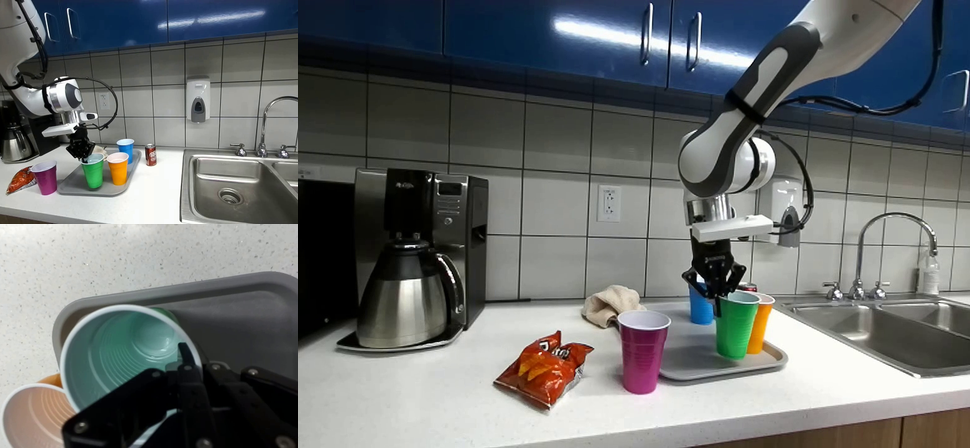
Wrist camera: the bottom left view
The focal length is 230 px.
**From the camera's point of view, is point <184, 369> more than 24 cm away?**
No

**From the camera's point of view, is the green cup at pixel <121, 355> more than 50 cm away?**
No

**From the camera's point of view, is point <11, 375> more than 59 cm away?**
No

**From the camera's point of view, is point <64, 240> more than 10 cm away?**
Yes

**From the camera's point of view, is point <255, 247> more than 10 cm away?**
Yes

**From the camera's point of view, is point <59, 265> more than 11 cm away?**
Yes

